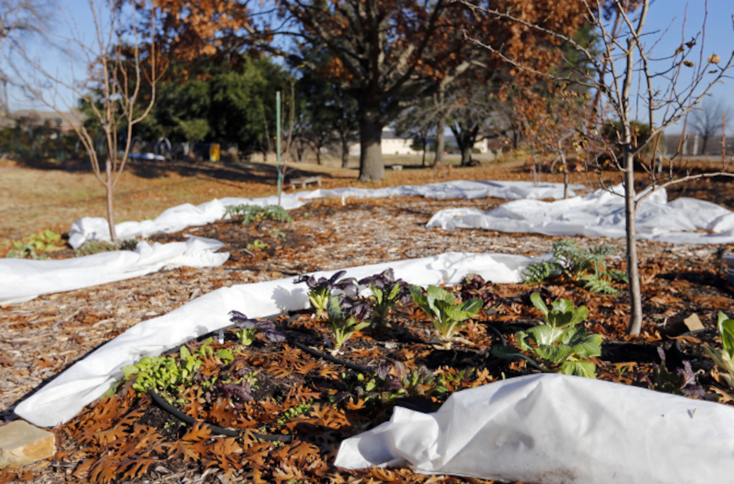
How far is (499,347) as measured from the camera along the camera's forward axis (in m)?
2.66

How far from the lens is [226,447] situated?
7.19 ft

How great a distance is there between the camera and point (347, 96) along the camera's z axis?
28.5m

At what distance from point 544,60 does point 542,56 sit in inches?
5.0

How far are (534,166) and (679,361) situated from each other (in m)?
8.66

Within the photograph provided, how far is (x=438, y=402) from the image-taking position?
245cm

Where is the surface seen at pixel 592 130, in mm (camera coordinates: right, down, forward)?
(1377, -681, 3057)

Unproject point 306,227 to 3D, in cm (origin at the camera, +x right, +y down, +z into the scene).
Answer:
(-87, -21, 720)

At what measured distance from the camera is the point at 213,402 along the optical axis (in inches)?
101

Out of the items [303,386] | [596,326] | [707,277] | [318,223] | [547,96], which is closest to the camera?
[303,386]

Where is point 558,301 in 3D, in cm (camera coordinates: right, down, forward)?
(110, 34, 288)

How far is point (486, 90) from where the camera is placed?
75.5ft

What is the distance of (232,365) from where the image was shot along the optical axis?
282cm

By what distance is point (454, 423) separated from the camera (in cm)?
196

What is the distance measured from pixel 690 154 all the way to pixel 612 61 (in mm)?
22276

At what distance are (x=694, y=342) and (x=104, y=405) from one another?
134 inches

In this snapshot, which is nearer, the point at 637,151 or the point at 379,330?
the point at 637,151

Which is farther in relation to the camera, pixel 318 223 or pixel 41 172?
pixel 41 172

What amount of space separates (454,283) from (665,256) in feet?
8.30

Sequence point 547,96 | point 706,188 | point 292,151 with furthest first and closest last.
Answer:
point 292,151, point 547,96, point 706,188

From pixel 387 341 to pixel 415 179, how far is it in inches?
527

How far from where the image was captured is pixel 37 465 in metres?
2.24

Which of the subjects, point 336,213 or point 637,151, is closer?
point 637,151
